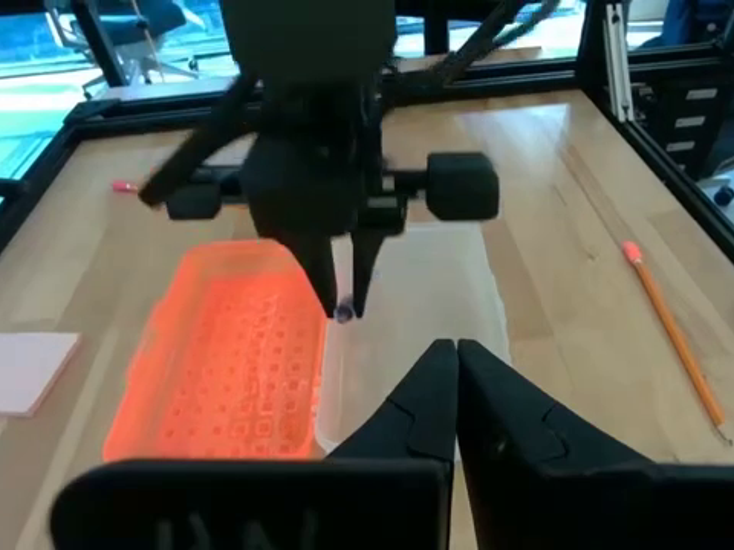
| point (168, 74) z-depth | 268.5 centimeters. |
| point (435, 104) z-depth | 70.6 centimeters. |
| point (48, 414) z-depth | 39.2 centimeters. |
| point (121, 350) z-depth | 42.9 centimeters. |
| point (707, 138) z-depth | 77.1 centimeters. |
| point (618, 229) z-depth | 47.5 centimeters. |
